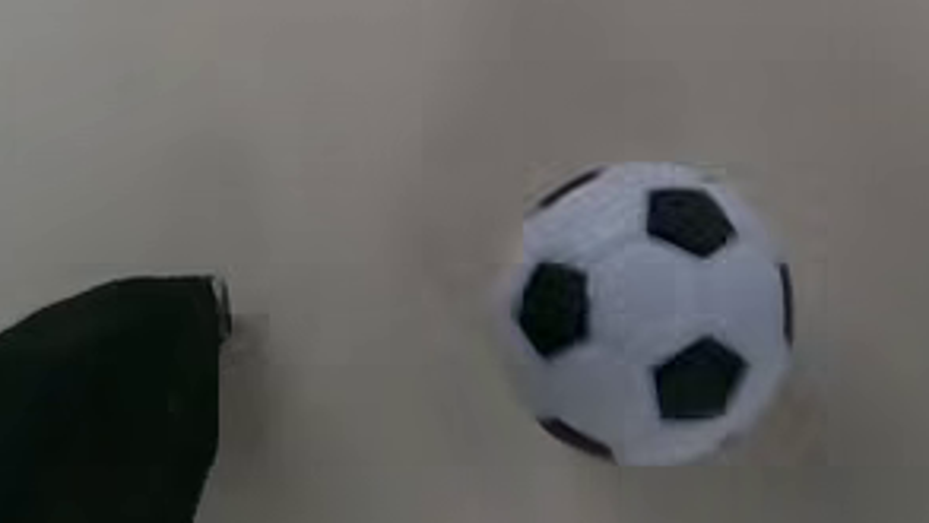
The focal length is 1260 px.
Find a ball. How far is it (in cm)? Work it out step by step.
Position in the image: (648, 309)
Endpoints: (493, 313), (794, 313)
Span in pixels = 794 - 493 = 301 px
Physical span ≈ 2.3 cm
Depth = focal length * physical span / span in pixels = 1260 * 2.3 / 301 = 9.6 cm
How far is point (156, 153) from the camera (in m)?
0.107
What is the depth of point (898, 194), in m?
0.105
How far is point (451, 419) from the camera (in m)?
0.100
